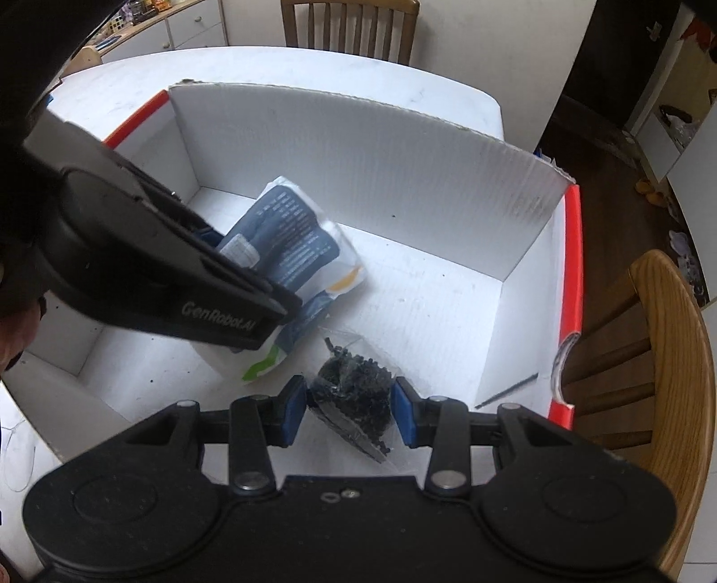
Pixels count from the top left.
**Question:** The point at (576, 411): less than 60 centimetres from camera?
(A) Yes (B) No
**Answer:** A

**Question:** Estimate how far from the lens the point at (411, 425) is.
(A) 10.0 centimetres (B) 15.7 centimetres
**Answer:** A

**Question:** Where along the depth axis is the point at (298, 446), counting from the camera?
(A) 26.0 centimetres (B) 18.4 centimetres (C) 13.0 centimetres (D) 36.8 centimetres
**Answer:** B

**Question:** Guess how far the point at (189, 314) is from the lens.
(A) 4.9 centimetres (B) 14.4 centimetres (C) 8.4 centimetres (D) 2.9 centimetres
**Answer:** C

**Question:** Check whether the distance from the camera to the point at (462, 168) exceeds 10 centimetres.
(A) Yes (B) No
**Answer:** A

